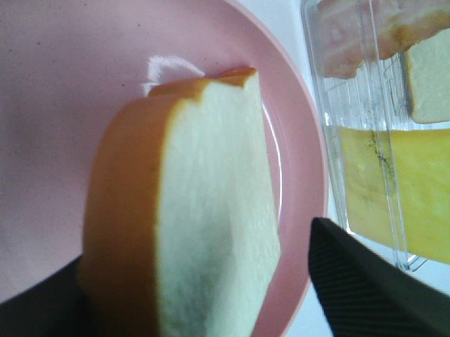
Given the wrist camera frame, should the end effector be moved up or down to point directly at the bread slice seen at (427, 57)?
Up
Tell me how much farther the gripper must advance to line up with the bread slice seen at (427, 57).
Around 6.6 inches
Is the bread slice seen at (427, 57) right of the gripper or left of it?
Right
